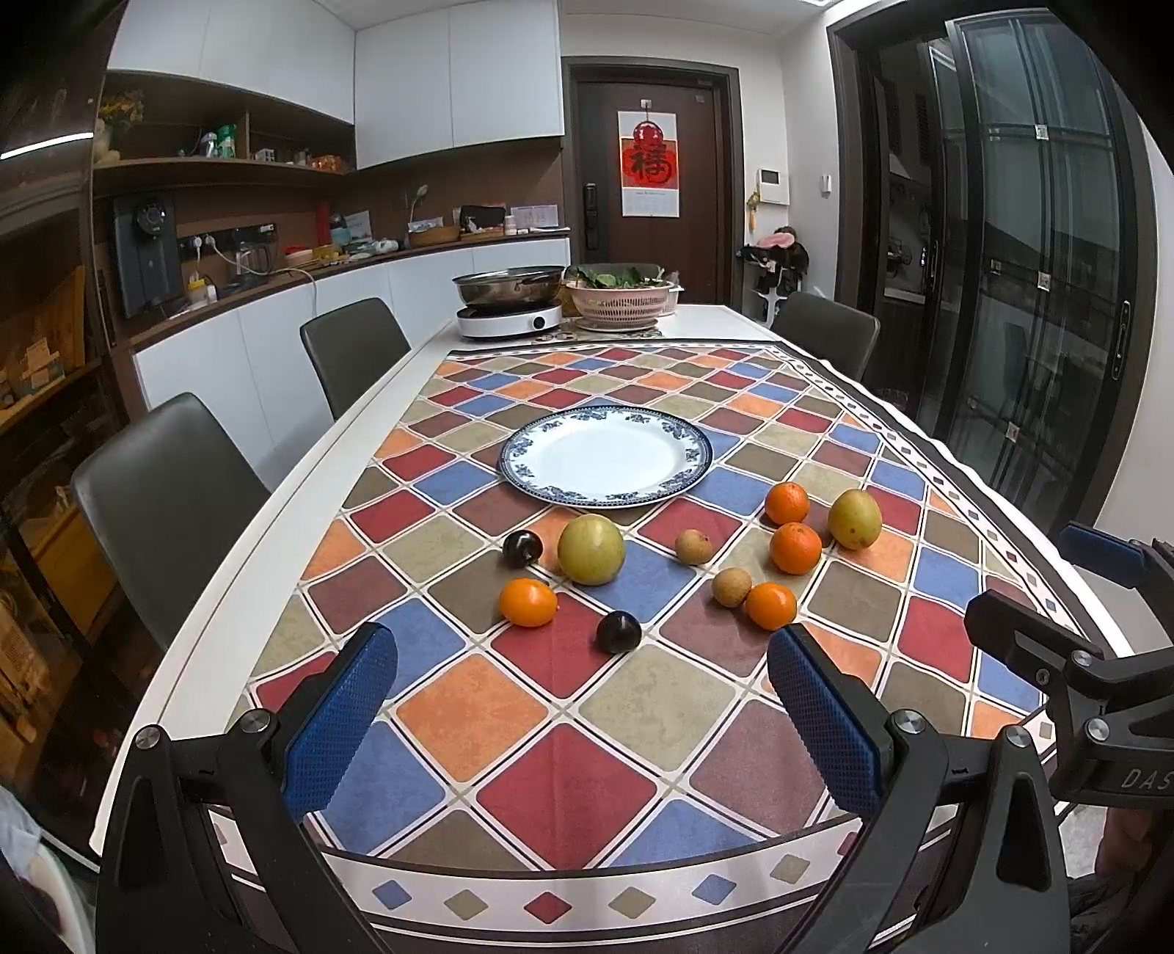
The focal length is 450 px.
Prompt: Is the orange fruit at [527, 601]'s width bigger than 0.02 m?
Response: yes

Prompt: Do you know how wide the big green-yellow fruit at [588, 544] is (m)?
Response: 0.046

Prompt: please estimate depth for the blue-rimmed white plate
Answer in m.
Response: 0.479

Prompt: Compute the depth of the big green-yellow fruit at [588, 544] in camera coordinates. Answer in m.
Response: 0.306

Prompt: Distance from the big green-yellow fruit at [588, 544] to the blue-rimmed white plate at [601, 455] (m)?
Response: 0.190

